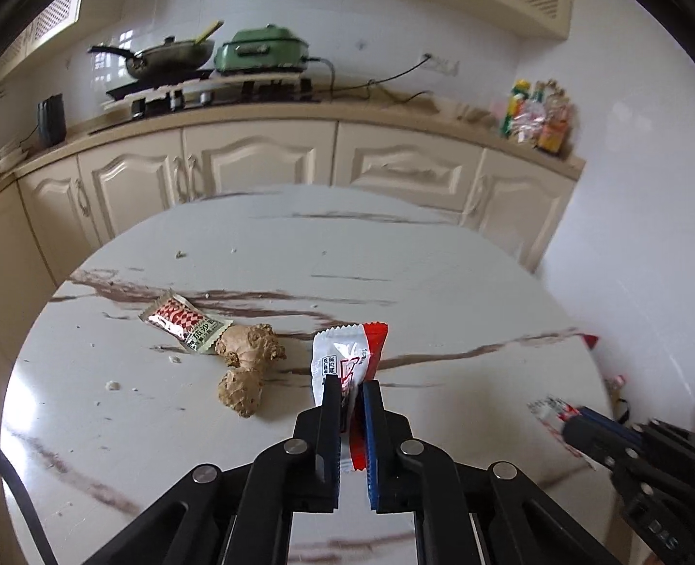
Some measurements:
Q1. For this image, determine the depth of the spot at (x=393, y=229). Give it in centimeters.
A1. 31.7 cm

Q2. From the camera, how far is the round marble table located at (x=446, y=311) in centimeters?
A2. 22.1 cm

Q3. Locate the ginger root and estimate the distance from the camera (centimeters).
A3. (x=248, y=358), 15.4 cm

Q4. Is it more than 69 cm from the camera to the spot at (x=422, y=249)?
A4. Nope

